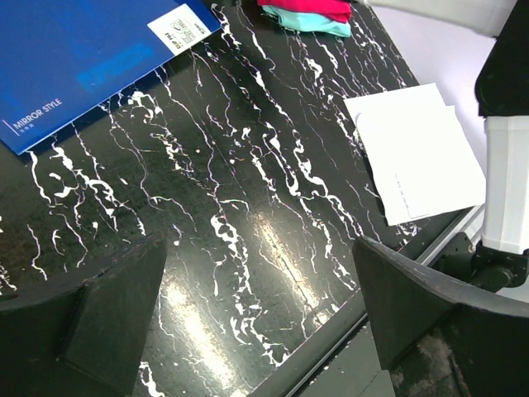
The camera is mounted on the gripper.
- how far the blue folder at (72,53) from gripper fingers
Use centimeters. Number only.
= 39.1
